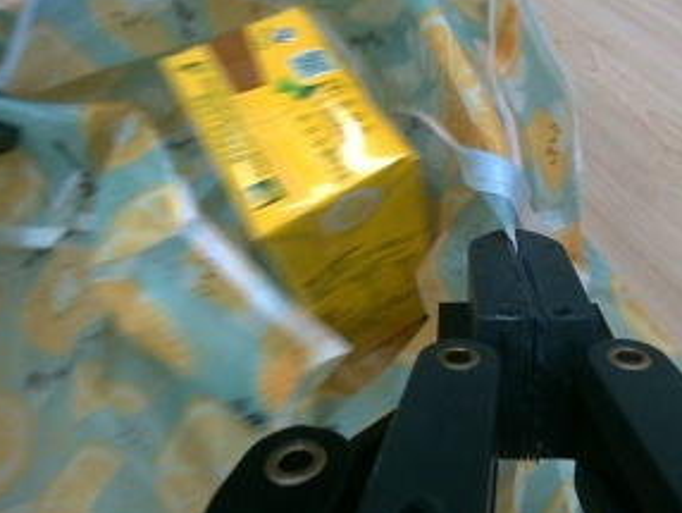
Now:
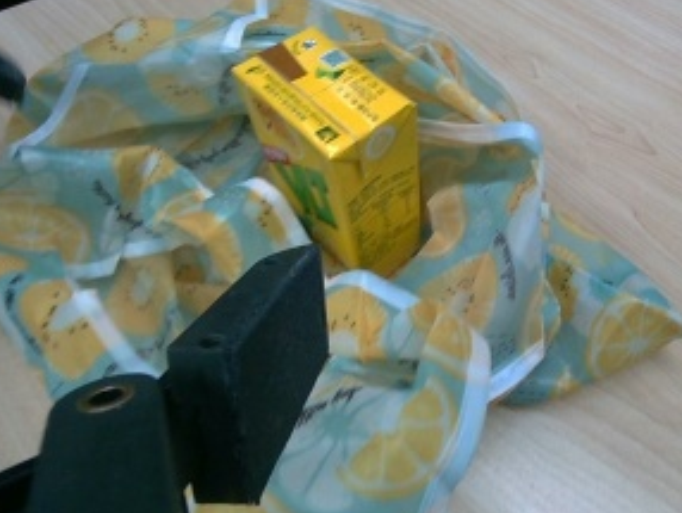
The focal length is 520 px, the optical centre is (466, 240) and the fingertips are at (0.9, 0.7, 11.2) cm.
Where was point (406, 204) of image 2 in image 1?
[405, 273]
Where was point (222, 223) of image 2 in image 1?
[151, 303]
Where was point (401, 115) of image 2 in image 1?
[391, 173]
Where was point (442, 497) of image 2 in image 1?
out of view
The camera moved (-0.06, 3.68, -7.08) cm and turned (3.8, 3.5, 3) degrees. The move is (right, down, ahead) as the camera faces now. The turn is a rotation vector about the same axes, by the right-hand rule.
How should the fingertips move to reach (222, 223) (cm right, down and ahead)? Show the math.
Match in image 1: (151, 303)
Lens distortion: small
Without the rotation = (151, 303) rotated by (-3.8, -3.5, -3) degrees = (107, 360)
Parallax in y = 360 - 223 = 137 px
Pixels from centre = 360 - 240 = 120 px
Depth = (focal length * move down - pixels from centre * move ahead) / parallax = (520 * 3.68 - 120 * (-7.08)) / 137 = (1913.6 - (-849.6)) / 137 = 2763.2 / 137 = 20.2 cm
Right of the camera = (x - centre x) * depth / focal length = (222 - 466) * 20.2 / 520 = -9.5 cm
Down from the camera = (y - centre y) * depth / focal length = (223 - 240) * 20.2 / 520 = -0.7 cm
Offset = (right, down, depth) - fingertips = (-9.5, -0.7, 20.2) - (0.9, 0.7, 11.2) = (-10.4, -1.4, 9.0) cm
Is that point where the fingertips would close? no
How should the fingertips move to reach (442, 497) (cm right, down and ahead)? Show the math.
Match in image 1: out of view, so can't triangulate
Depth by eye ~ 13.1 cm
Right of the camera = (x - centre x) * depth / focal length = (442 - 466) * 13.1 / 520 = -0.6 cm
Down from the camera = (y - centre y) * depth / focal length = (497 - 240) * 13.1 / 520 = 6.5 cm
Offset = (right, down, depth) - fingertips = (-0.6, 6.5, 13.1) - (0.9, 0.7, 11.2) = (-1.5, 5.8, 1.9) cm
Is that point where the fingertips would close? no
